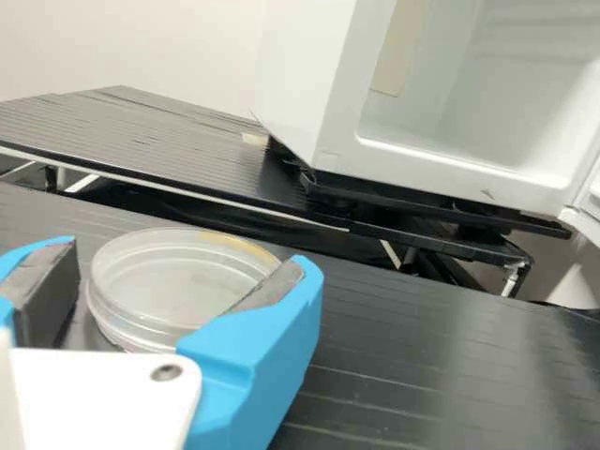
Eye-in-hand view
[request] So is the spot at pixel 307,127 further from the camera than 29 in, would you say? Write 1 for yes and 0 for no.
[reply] 0
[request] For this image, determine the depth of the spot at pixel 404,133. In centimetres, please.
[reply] 63.1
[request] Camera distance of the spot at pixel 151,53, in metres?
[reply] 0.942
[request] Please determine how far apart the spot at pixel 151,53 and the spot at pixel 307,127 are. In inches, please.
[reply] 28.0
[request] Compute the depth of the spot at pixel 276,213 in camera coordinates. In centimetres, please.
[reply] 39.0
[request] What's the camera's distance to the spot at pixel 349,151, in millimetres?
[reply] 366
